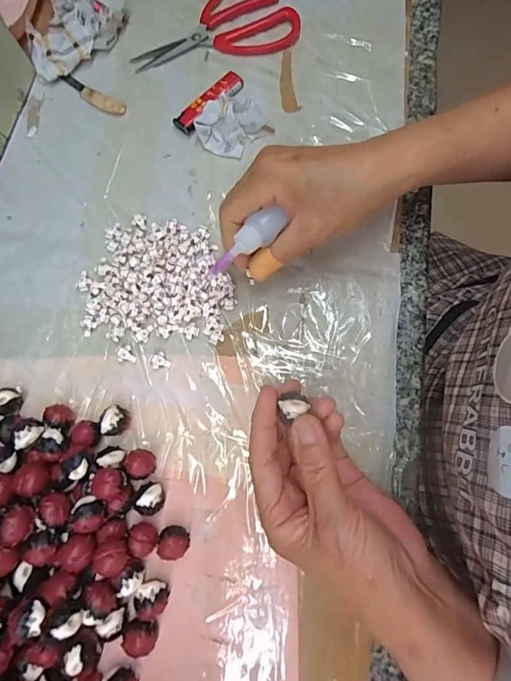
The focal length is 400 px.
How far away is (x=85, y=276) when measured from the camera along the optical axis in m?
0.331

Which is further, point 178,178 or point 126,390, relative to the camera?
point 178,178

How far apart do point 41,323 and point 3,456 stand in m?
0.097

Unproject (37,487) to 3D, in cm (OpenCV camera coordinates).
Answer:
(-13.4, 8.9, 27.5)

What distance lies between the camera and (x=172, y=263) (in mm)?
317

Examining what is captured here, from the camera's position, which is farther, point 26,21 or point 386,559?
point 26,21

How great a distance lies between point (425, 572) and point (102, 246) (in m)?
0.320

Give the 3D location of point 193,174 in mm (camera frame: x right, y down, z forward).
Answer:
(-54, -149, 346)

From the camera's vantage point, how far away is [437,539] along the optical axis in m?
0.304

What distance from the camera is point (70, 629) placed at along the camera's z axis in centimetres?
25.1

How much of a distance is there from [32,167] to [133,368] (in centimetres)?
21.2

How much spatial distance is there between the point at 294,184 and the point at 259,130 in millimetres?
139

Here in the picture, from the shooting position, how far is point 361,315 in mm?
313

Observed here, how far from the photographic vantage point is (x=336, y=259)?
324 millimetres

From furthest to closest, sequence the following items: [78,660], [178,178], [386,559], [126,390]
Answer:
[178,178]
[126,390]
[78,660]
[386,559]

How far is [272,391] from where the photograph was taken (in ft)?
0.802

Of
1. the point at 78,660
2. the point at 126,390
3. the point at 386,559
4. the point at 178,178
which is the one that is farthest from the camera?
the point at 178,178

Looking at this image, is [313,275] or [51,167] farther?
[51,167]

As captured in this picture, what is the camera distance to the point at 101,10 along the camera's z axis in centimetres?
37.6

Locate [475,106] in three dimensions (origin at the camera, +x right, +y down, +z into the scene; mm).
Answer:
(156, -167, 258)

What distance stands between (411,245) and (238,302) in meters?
0.155

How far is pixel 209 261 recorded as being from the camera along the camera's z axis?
0.319 meters

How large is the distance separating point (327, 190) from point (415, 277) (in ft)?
0.429
